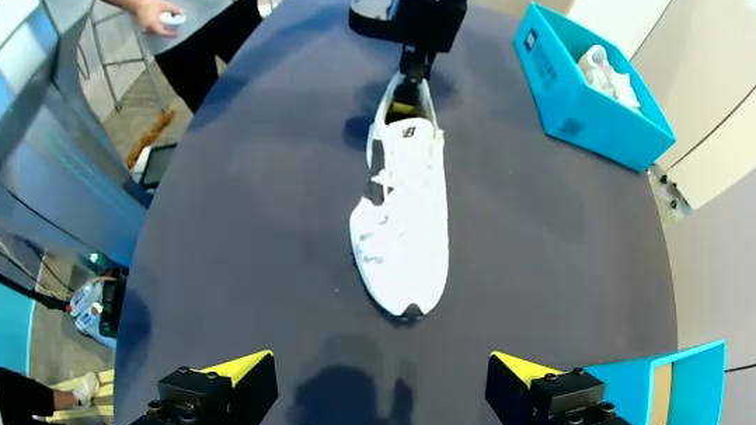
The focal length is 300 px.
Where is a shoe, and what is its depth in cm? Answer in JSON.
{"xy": [399, 219], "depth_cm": 29.4}
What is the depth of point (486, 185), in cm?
40.7
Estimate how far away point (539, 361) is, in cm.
32.6
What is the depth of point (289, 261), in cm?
34.5
